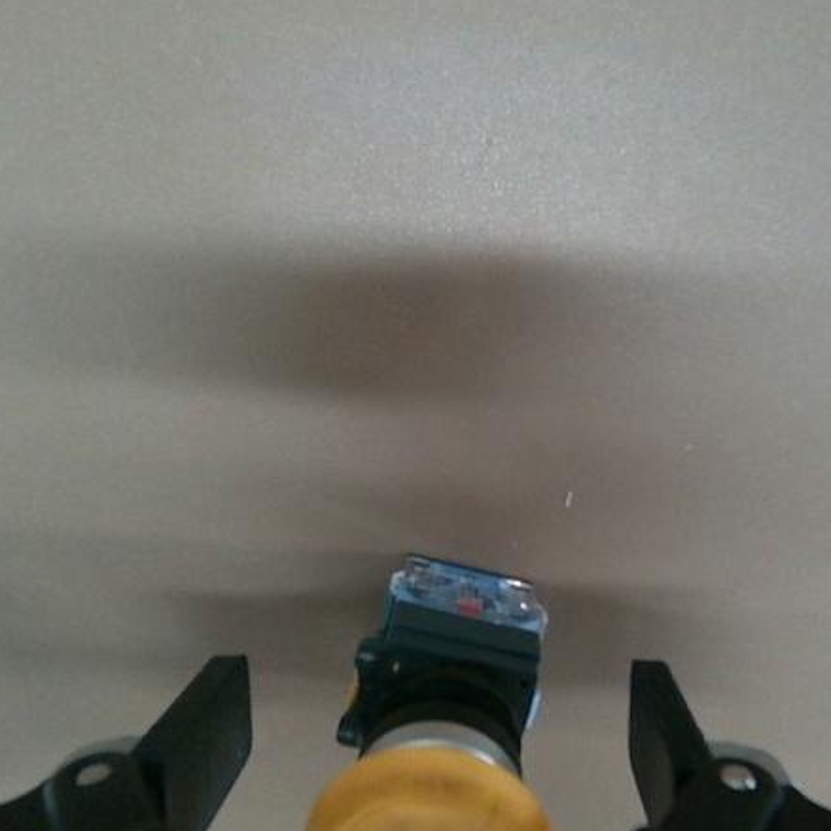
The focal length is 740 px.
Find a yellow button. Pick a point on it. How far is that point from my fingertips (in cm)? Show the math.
Where the fingertips would meet: pixel (446, 686), depth ~ 16.4 cm
Yellow button: pixel (436, 824), depth ~ 10.5 cm
Ahead = object depth - fingertip depth = 10.5 - 16.4 = -5.9 cm
Right of the fingertips ~ 0.2 cm
Down from the fingertips ~ -0.1 cm
Distance = sqrt(ahead**2 + right**2 + down**2) = sqrt((-5.9)**2 + 0.2**2 + (-0.1)**2) = 5.9 cm
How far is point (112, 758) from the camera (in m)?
0.11
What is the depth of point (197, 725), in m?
0.12
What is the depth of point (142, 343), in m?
0.17
